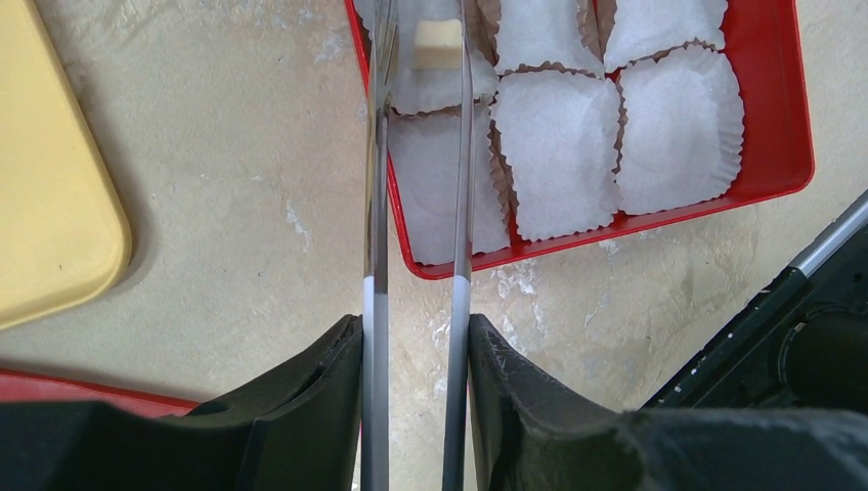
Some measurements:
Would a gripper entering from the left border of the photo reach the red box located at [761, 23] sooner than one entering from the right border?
no
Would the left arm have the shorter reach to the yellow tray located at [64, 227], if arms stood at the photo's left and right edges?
yes
